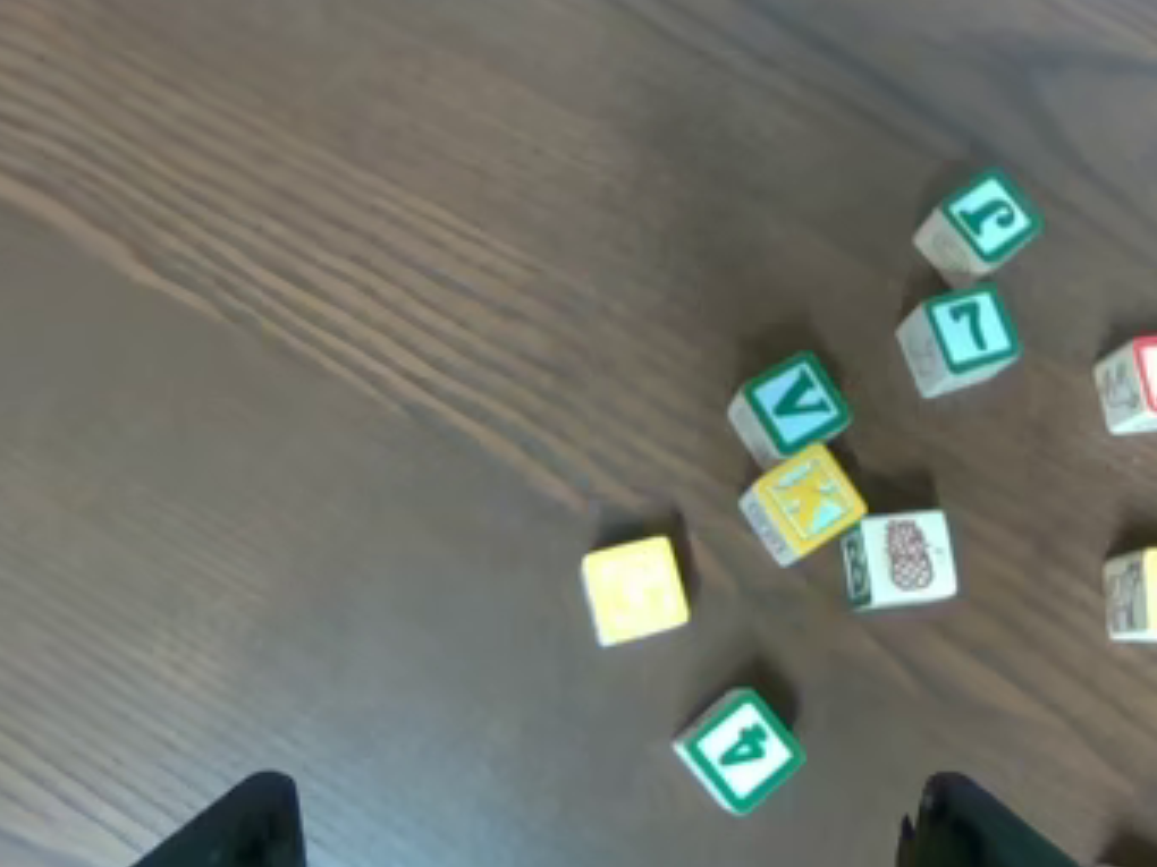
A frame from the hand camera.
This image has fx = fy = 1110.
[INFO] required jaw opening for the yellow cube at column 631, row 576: 3 cm.
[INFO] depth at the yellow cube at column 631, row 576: 37 cm.
